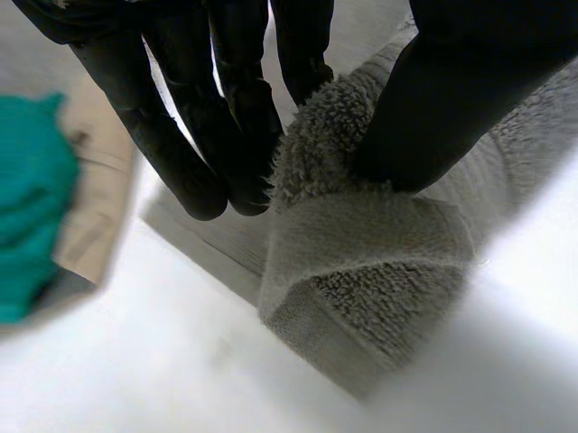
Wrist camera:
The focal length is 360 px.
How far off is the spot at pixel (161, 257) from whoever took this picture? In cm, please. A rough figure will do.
30 cm
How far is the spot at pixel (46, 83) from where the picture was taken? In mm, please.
581 mm
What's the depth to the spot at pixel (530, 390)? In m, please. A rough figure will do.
0.17 m
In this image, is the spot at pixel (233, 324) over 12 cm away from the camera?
yes
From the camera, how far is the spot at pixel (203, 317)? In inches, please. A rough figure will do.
10 in
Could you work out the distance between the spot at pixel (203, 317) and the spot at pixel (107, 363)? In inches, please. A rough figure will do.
4 in
